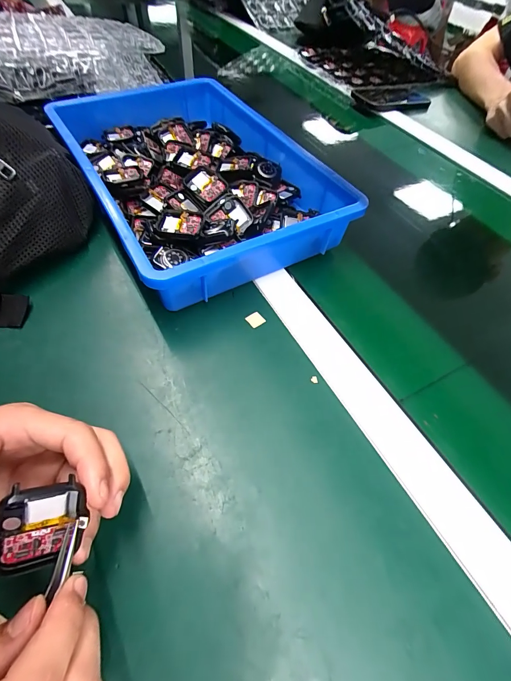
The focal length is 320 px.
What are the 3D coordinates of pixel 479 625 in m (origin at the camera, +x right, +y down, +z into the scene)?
(0.139, 0.177, 0.200)

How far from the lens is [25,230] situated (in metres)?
0.32

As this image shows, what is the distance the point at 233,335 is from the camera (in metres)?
0.32

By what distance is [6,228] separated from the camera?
306 mm

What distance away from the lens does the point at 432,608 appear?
0.20 meters

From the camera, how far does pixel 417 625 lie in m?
0.20

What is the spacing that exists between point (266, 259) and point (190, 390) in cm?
15.2

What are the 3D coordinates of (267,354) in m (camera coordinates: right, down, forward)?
(0.012, 0.013, 0.308)

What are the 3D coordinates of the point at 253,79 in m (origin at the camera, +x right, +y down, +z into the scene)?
(-0.007, -0.864, 1.068)

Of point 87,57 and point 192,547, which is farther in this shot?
point 87,57

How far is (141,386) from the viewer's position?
27.9 cm

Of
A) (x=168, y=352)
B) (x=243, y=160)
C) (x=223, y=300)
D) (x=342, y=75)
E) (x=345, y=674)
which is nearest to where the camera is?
(x=345, y=674)

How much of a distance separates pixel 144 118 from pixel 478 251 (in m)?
0.83

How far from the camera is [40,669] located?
128 mm

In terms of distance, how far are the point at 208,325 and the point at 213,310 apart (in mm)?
19

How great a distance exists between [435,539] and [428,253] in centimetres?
86.7

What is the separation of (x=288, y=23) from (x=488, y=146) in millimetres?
673

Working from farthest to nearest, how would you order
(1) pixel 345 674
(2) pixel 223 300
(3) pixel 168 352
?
(2) pixel 223 300 > (3) pixel 168 352 > (1) pixel 345 674

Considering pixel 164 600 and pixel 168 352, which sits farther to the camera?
pixel 168 352

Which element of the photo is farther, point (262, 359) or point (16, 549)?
point (262, 359)

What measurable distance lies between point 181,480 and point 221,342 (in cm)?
12.7

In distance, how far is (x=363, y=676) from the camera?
186mm

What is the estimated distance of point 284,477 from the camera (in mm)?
245
